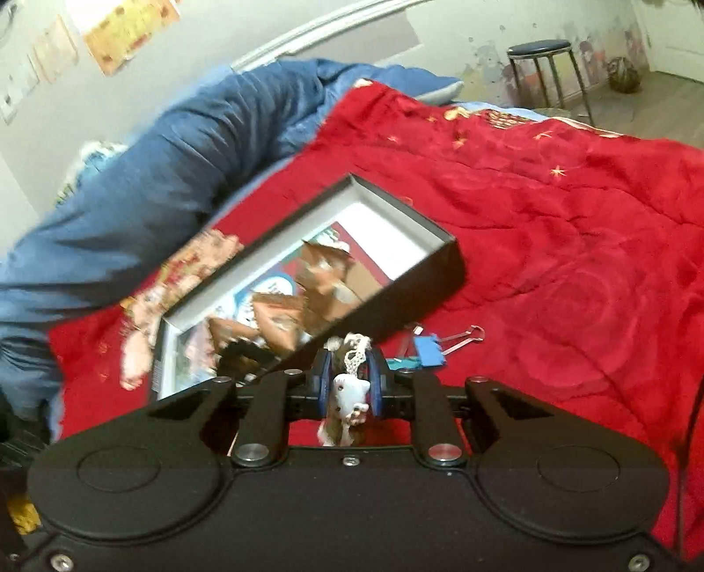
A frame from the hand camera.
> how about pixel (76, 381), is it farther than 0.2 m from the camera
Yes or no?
yes
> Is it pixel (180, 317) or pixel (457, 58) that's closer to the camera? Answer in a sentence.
The nearer one is pixel (180, 317).
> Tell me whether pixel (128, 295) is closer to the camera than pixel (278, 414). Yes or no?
no
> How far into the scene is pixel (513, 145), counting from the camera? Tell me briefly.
Estimated at 0.337 m.
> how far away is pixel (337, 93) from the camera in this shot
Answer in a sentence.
It's 0.773 m away.
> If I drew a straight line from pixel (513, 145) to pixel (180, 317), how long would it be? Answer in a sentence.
The distance is about 0.478 m.
